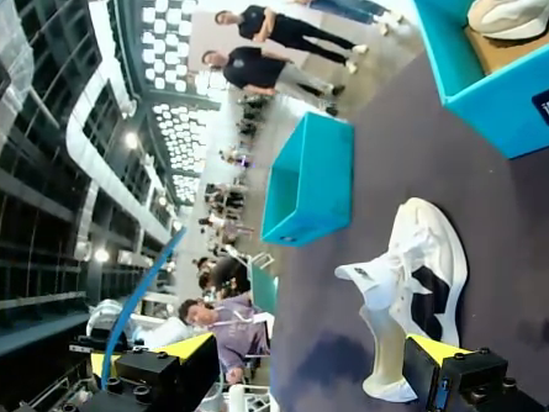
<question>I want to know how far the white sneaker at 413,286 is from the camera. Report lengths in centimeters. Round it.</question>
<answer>I'd estimate 27 cm.</answer>
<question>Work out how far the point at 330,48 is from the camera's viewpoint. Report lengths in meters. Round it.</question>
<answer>About 3.18 m.</answer>
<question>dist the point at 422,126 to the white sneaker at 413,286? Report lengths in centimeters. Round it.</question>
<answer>Around 31 cm.</answer>
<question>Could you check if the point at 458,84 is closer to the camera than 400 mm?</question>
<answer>yes</answer>
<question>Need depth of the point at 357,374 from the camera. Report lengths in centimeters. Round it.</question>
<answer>The depth is 43 cm.</answer>
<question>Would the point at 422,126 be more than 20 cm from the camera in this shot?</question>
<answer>yes</answer>
